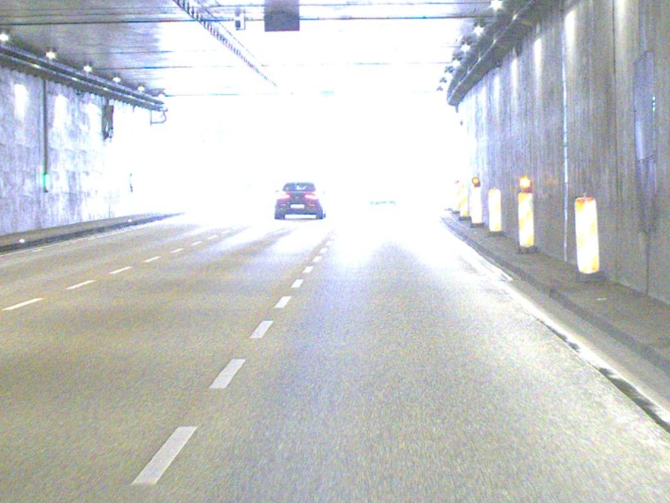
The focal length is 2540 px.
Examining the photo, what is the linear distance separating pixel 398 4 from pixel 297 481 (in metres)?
39.1

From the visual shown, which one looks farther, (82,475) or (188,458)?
(188,458)

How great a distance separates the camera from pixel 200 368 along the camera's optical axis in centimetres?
2102

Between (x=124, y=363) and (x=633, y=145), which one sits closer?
(x=124, y=363)

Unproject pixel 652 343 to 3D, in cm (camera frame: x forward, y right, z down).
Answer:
(2322, 291, 84)

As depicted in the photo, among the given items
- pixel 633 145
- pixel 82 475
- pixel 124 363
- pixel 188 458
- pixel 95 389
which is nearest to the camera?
pixel 82 475

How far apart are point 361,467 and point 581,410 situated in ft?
12.5

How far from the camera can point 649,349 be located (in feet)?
75.6

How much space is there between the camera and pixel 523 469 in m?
13.9

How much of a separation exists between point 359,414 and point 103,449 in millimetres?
2538

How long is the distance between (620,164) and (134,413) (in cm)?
2084

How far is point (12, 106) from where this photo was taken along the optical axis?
61261 mm

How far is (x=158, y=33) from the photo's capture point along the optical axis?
61.9 m

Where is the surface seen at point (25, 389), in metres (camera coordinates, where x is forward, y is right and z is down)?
(19.08, -2.31, 1.02)

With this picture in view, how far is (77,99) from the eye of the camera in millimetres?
73668

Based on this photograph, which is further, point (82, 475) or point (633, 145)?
point (633, 145)

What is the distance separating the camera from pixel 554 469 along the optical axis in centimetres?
1398

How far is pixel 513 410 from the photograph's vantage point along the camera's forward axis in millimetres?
17390

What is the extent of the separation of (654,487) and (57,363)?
9672mm

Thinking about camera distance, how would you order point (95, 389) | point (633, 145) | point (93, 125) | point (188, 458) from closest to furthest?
point (188, 458)
point (95, 389)
point (633, 145)
point (93, 125)

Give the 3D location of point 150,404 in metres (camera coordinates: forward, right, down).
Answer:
(17.86, -1.29, 1.07)

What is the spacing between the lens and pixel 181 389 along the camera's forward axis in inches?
760

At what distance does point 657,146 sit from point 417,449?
17554 millimetres
